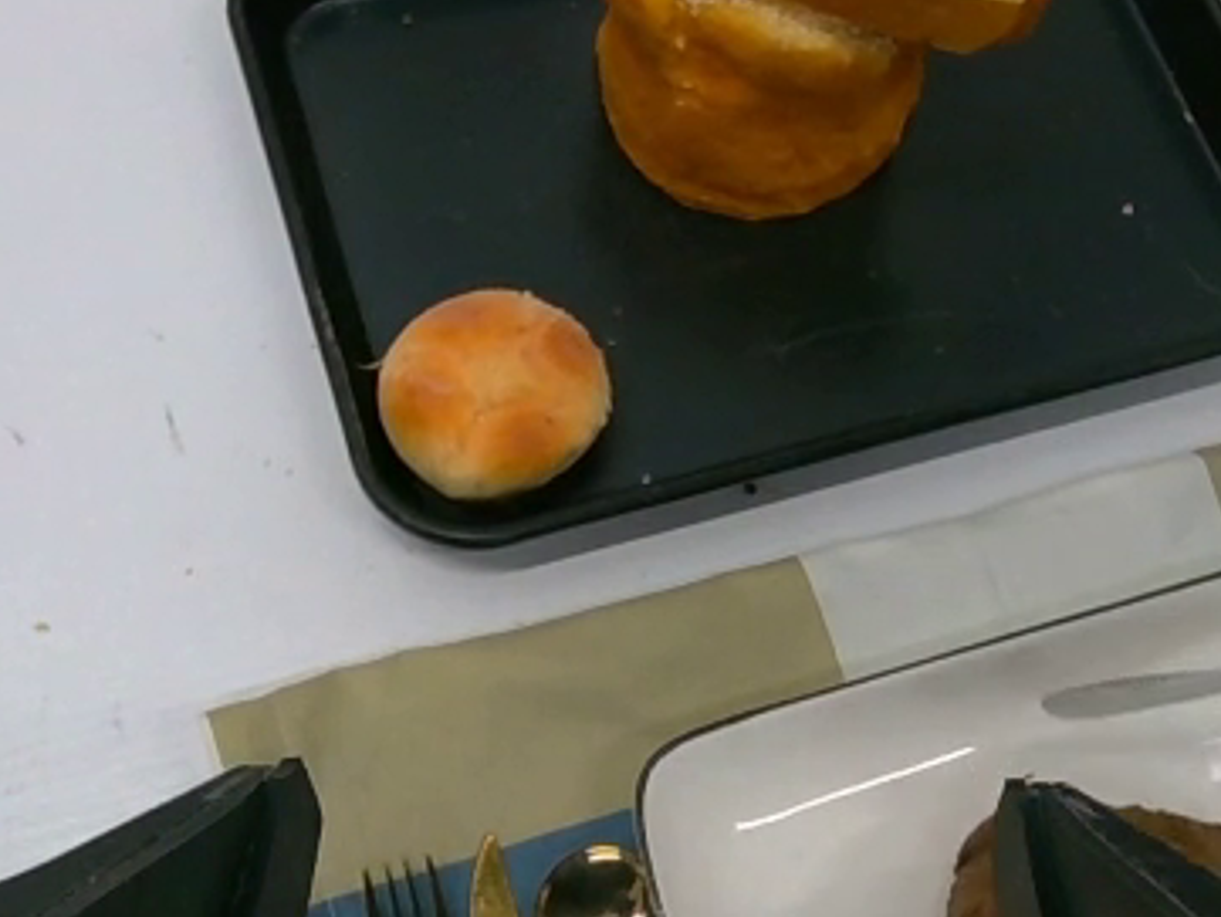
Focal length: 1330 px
The black tray seen at (295, 38) stays where it is. Does the round bun seen at (492, 397) need to be moved left or right to reach it?
[a] left [b] right
Answer:
[a] left
In the image, is the black tray seen at (295, 38) up or down from the round bun seen at (492, 397)?
[a] down [b] up
Answer:
[b] up
Is the round bun seen at (492, 397) skinnier than 4 inches?
[a] No [b] Yes
Answer:
[b] Yes
